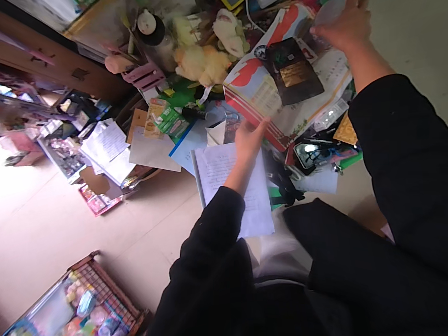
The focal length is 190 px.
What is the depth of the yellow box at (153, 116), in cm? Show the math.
Edge pixels: (160, 99), (152, 137)
Real size: about 11.7 cm
Apparent size = sqrt((160 - 152)^2 + (137 - 99)^2) = 39 px
Depth = focal length * real size / apparent size = 190 * 11.7 / 39 = 57.0 cm
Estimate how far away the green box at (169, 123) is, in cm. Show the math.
Edge pixels: (161, 113), (182, 134)
Real size: about 8.5 cm
Apparent size = sqrt((182 - 161)^2 + (134 - 113)^2) = 30 px
Depth = focal length * real size / apparent size = 190 * 8.5 / 30 = 53.8 cm
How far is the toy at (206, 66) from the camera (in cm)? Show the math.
Edge pixels: (177, 64), (231, 64)
Real size: about 14.5 cm
Apparent size = 231 - 177 = 54 px
Depth = focal length * real size / apparent size = 190 * 14.5 / 54 = 51.0 cm
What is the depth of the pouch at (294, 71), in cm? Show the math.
Edge pixels: (279, 41), (305, 100)
Real size: about 15.4 cm
Apparent size = sqrt((305 - 279)^2 + (100 - 41)^2) = 64 px
Depth = focal length * real size / apparent size = 190 * 15.4 / 64 = 45.7 cm
